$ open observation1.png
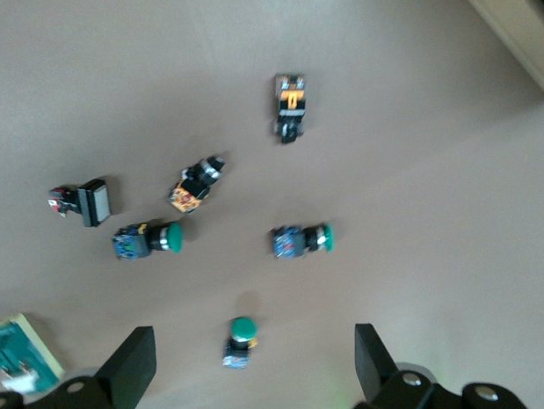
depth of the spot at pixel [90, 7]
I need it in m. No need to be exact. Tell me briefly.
0.34 m.
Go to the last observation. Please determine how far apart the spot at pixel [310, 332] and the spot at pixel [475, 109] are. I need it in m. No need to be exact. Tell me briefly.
I get 0.40 m.
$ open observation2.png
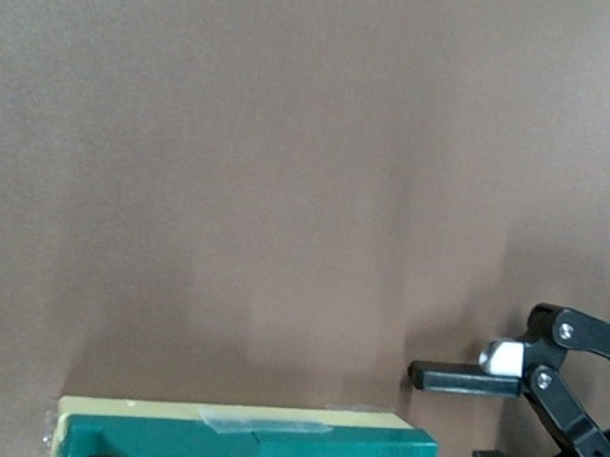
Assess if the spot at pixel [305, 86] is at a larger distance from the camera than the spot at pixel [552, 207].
no
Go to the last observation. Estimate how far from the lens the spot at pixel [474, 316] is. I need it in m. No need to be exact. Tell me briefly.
Approximately 0.24 m.
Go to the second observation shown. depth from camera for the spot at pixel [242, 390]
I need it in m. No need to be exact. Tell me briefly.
I'd say 0.20 m.
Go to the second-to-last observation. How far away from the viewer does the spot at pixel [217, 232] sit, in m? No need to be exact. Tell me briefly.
Roughly 0.46 m from the viewpoint.
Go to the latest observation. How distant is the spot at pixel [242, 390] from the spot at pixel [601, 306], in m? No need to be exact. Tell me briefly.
My estimate is 0.17 m.
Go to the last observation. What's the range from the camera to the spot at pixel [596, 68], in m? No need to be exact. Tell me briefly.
Close to 0.26 m.
